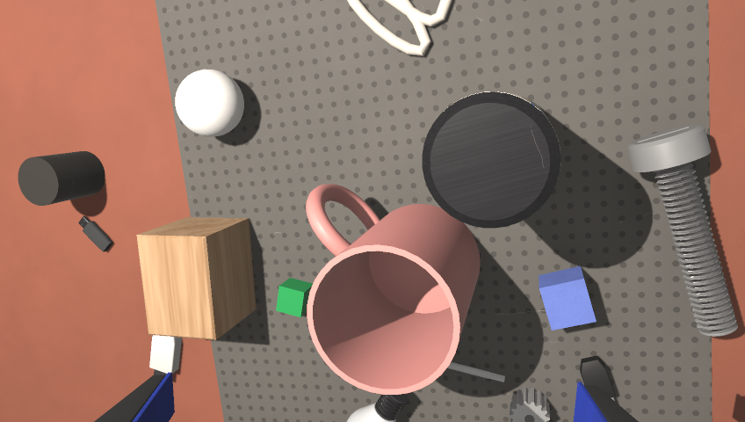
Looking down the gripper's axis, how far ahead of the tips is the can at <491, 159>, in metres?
0.082m.
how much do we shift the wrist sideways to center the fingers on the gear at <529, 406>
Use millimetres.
Right by 94mm.
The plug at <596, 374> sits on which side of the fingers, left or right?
Right.
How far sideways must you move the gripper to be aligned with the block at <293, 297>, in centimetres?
Left by 5.6cm.
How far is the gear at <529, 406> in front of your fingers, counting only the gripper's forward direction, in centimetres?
18.4cm.
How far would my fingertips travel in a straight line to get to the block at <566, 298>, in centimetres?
21.0cm.
